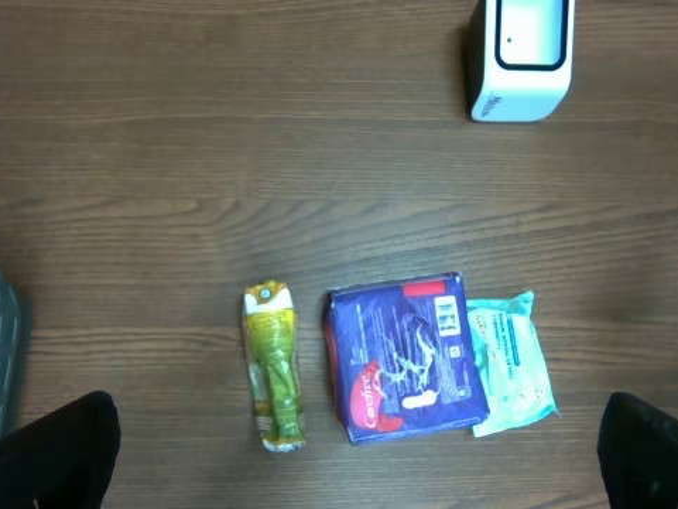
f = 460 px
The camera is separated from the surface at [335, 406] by 423 mm.
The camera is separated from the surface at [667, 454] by 70 mm.
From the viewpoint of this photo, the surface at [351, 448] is 416 mm away.
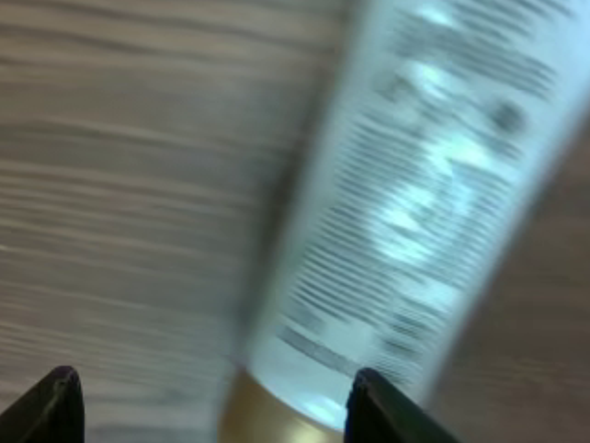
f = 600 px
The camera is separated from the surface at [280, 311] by 159 mm.
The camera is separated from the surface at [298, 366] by 157 mm.
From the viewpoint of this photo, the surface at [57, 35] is 179 mm away.
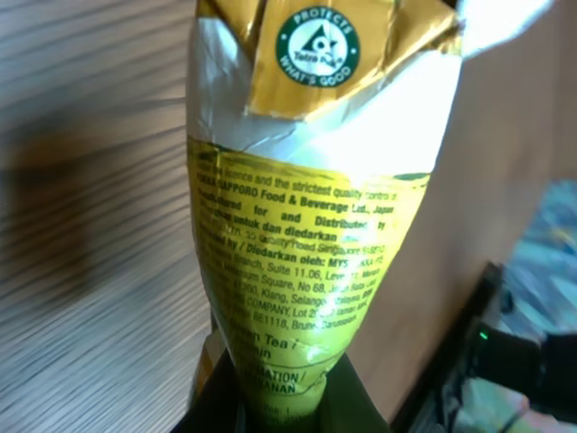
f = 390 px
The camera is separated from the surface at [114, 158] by 153 mm.
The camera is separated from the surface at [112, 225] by 157 mm.
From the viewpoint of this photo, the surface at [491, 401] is 420 mm away.
